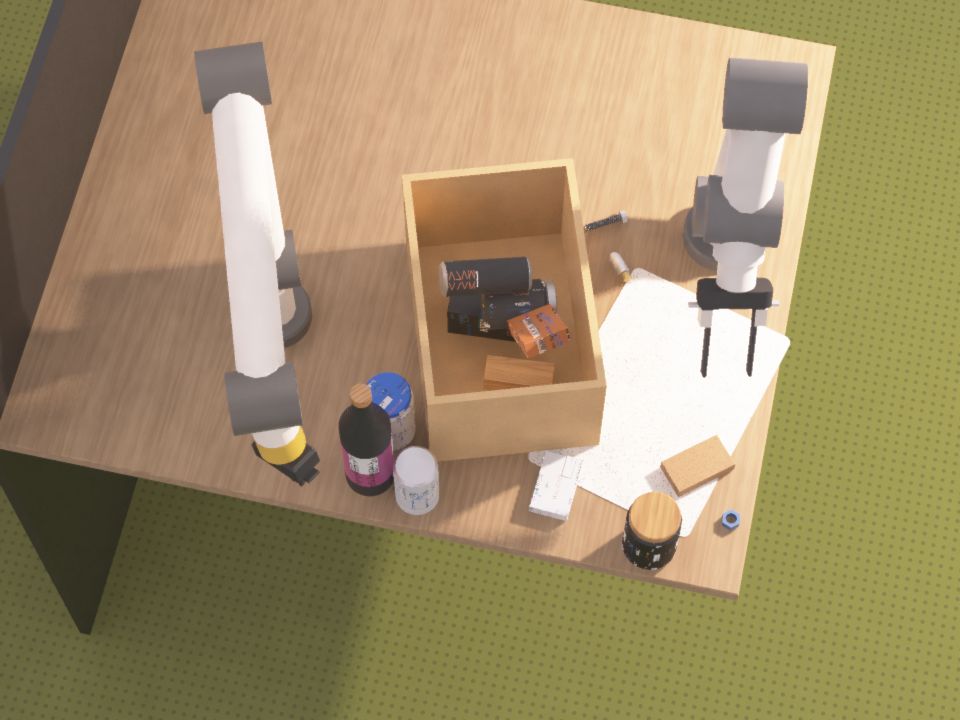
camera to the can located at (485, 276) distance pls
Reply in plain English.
About 3.27 metres.
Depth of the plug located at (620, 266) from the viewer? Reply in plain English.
Roughly 3.48 metres from the viewpoint.
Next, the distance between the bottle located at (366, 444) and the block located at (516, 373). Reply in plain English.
Best guess: 0.32 metres.
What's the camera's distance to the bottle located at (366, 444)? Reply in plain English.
Roughly 3.16 metres.
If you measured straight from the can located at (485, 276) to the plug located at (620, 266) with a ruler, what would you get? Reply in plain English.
Approximately 0.30 metres.
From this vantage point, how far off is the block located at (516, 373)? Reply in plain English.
Somewhere near 3.38 metres.
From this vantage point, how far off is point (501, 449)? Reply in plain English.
3.35 metres, roughly.
